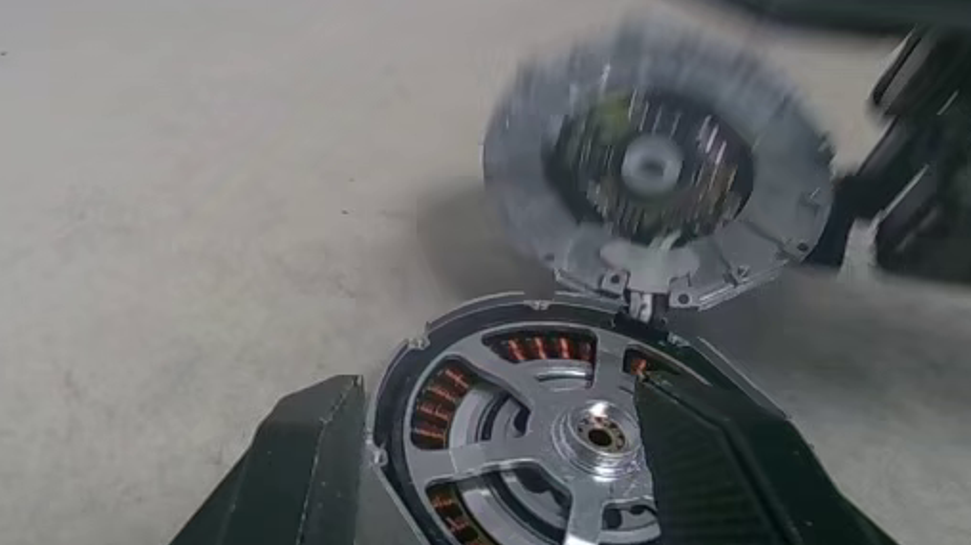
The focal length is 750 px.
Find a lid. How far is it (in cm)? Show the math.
Pixel: (656, 165)
Edges: (510, 237), (796, 103)
Size in the image = √((796 - 510)² + (237 - 103)²) = 316 px
Physical size ≈ 8.1 cm
Distance = focal length × physical size / size in the image = 750 × 8.1 / 316 = 19.2 cm
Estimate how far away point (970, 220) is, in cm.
17.0
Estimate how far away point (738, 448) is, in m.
0.073
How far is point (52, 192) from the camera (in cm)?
23.9
